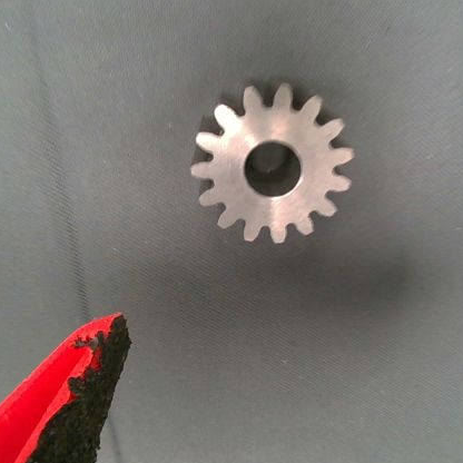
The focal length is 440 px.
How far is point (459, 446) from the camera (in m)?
0.205
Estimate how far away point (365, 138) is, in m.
0.140
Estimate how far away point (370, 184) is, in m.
0.146
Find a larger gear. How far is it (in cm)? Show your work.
Position in the image: (283, 125)
Opposite edges: (223, 105), (312, 211)
Size in pixels = √((312 - 223)² + (211 - 105)²) = 138 px
Actual size ≈ 3.6 cm
Distance = focal length · actual size / size in pixels = 440 · 3.6 / 138 = 11.5 cm
